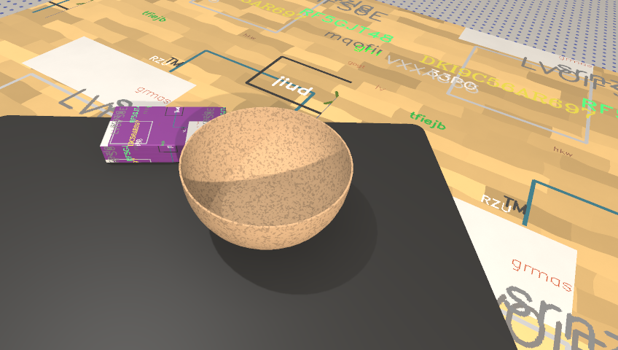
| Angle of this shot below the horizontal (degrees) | 46 |
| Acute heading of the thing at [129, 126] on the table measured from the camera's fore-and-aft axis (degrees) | 80 |
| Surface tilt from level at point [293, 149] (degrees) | 61 |
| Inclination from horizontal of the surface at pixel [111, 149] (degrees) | 89 |
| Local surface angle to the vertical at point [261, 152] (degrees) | 36 |
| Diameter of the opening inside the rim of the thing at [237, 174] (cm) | 11 |
